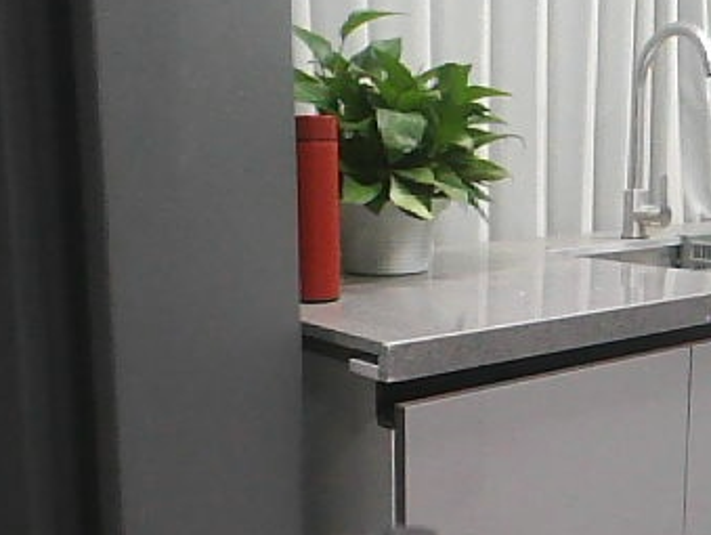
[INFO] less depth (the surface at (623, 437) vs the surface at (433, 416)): the surface at (433, 416)
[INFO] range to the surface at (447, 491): 1.17 metres
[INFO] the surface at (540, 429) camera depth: 1.24 metres
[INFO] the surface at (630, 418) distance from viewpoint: 1.33 metres
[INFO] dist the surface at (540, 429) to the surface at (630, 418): 0.16 metres
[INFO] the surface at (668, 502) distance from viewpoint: 1.39 metres
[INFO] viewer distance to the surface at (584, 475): 1.29 metres
